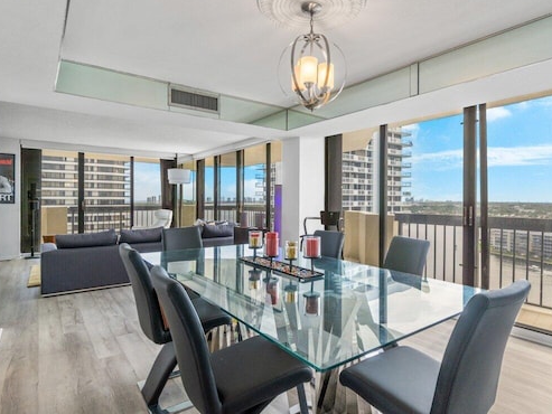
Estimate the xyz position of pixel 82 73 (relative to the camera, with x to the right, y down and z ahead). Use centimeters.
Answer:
(-173, -121, 328)

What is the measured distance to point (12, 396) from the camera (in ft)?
7.58

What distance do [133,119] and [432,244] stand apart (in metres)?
3.82

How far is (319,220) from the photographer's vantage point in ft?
16.9

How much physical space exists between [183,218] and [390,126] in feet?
23.3

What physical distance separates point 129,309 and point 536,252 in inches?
166

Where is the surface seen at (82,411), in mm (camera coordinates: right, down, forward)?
(-1116, 1188, 2129)

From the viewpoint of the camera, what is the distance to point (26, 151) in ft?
26.0

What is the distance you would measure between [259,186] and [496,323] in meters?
6.09

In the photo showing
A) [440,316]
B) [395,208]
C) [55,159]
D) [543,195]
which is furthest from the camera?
[55,159]

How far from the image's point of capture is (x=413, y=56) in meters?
2.87

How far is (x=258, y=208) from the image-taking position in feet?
23.2

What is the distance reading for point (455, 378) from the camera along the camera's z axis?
3.39 feet

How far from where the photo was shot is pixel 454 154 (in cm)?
358

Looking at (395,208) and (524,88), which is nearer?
(524,88)

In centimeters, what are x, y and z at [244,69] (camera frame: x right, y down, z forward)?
(-29, -131, 334)

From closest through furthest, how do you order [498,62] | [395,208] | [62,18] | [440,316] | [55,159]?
[440,316]
[62,18]
[498,62]
[395,208]
[55,159]

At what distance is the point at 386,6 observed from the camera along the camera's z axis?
2.11 m

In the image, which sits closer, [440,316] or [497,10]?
[440,316]

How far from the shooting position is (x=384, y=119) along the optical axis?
382cm

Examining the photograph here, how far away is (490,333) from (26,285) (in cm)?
581

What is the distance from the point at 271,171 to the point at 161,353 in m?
4.60

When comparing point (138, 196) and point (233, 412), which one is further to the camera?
point (138, 196)
